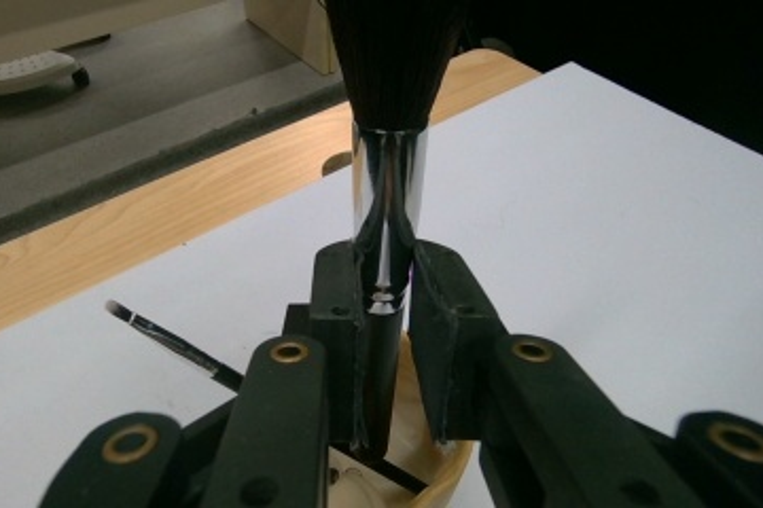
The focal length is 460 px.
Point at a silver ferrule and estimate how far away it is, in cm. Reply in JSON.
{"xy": [388, 153], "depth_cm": 7.9}
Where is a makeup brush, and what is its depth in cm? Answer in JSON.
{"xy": [395, 34], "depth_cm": 6.8}
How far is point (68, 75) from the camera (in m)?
1.527
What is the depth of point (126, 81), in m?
1.616
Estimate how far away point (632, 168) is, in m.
0.336
